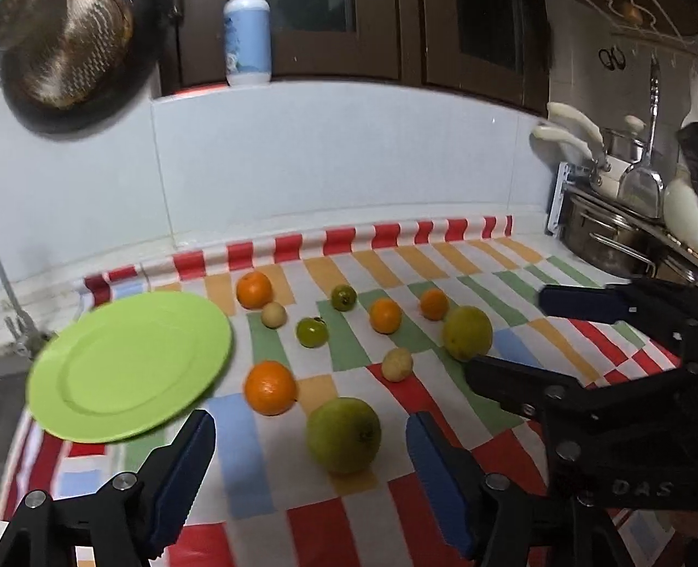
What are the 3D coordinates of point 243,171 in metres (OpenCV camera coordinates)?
(-0.133, -0.150, 0.406)

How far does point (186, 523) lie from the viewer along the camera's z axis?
0.149 meters

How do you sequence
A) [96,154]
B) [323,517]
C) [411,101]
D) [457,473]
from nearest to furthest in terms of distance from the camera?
[457,473] → [323,517] → [96,154] → [411,101]

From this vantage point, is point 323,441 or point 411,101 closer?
point 323,441

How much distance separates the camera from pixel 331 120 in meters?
0.415

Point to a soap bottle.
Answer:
(249, 28)

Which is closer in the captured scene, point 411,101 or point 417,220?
point 411,101

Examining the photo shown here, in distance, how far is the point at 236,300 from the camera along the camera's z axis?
14.74 inches

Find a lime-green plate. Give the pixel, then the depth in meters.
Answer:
[128, 364], 0.263 meters

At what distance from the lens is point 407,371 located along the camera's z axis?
0.268 meters

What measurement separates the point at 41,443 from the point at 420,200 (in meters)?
0.582

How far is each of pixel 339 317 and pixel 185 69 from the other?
40.2 cm

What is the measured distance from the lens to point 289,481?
187mm

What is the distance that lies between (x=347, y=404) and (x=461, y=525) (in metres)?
0.140

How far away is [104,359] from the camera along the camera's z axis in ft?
0.872

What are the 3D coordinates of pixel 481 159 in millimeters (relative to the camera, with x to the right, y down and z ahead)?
(234, -220, 529)

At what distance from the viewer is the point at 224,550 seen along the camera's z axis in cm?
13.8

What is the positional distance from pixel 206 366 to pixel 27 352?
10.93 inches

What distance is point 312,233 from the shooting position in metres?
0.456
